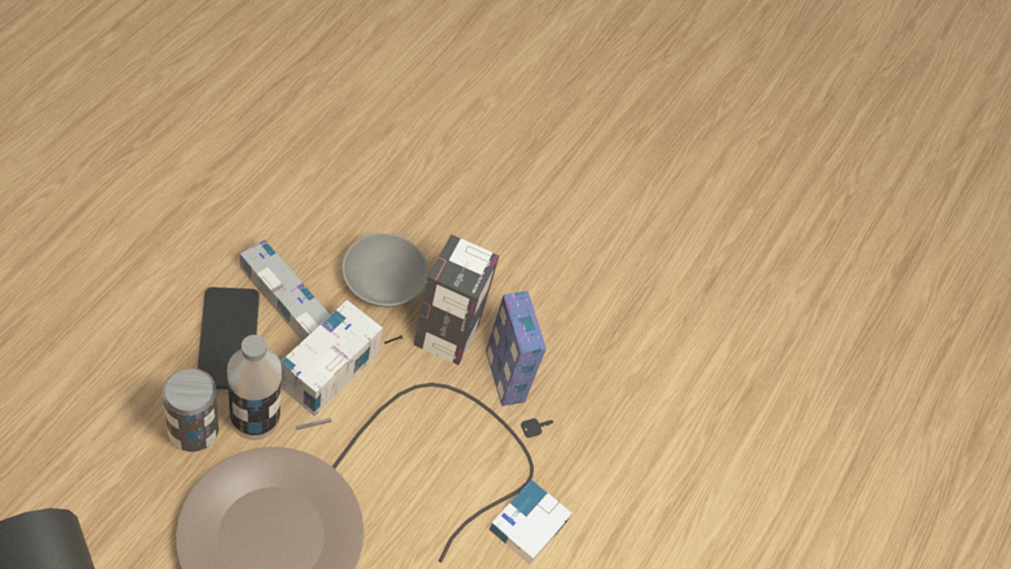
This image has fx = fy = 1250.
> camera to the bottle at pixel (254, 390) distance pls
Roughly is fine. Answer in a sentence.
From the lens, the bottle at pixel (254, 390) is about 1.6 m away.
> The spot at pixel (853, 517) is how far from the box at pixel (330, 357)? Roughly is fine. Answer in a sentence.
The estimated distance from the spot at pixel (853, 517) to the box at pixel (330, 357) is 0.8 m.
> Can you tell how far the spot at pixel (226, 522) is from the camera? Roughly is fine. Answer in a sentence.
The spot at pixel (226, 522) lies at roughly 1.6 m from the camera.
> In the actual world, the spot at pixel (467, 281) is how far from the bottle at pixel (254, 390)? Roughly is fine. Answer in a sentence.
The distance separating the spot at pixel (467, 281) and the bottle at pixel (254, 390) is roughly 0.3 m.
> how far between the spot at pixel (497, 385) and the spot at pixel (633, 65)
Roughly is fine. Answer in a sentence.
Measured in 3D, the distance from the spot at pixel (497, 385) to the spot at pixel (633, 65) is 0.7 m.
> How far does the box at pixel (330, 357) lie from the point of view of this shot? Roughly is fine. Answer in a sentence.
From the lens, the box at pixel (330, 357) is about 1.7 m away.
